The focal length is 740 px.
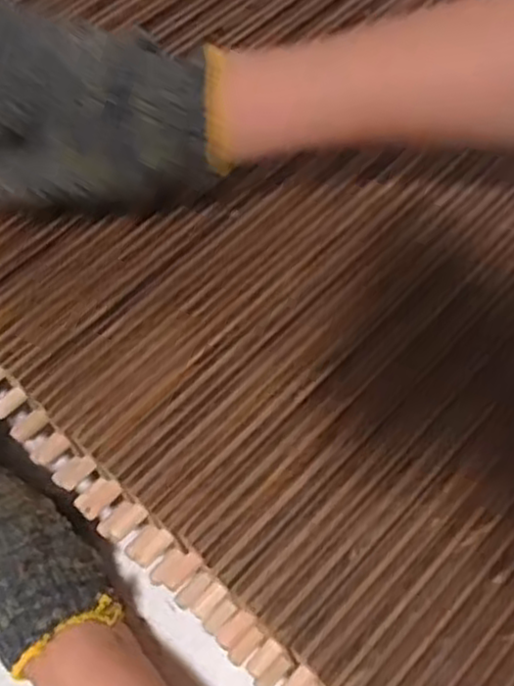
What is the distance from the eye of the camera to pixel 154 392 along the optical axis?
1.133 ft

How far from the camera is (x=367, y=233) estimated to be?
393mm

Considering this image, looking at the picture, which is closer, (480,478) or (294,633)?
(294,633)

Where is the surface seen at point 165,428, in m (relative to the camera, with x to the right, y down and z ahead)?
(-0.042, 0.039, 0.339)

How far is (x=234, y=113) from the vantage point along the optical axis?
320 millimetres

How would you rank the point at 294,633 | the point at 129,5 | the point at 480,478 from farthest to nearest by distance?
the point at 129,5 > the point at 480,478 > the point at 294,633

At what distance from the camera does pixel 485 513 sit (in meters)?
0.336

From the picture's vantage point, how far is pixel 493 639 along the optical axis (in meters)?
0.317

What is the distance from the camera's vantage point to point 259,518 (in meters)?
0.326

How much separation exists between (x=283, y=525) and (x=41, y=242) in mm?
183

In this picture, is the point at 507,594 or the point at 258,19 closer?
the point at 507,594

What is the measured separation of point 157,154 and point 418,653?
0.776 feet

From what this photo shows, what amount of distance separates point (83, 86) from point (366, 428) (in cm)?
19.7

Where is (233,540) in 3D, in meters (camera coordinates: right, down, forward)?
(-0.010, 0.085, 0.321)

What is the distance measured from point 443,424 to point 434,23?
0.179 metres

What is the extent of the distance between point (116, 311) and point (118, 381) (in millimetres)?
37

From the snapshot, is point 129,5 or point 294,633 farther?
point 129,5

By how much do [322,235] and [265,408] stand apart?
102mm

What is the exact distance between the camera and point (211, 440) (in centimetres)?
33.8

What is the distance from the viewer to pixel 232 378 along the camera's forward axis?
0.351 meters

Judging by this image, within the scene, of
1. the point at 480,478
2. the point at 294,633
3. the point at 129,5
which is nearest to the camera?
the point at 294,633

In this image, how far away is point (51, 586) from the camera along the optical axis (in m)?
0.303

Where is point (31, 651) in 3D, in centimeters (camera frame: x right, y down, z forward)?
(-9.0, 12.3, 29.4)
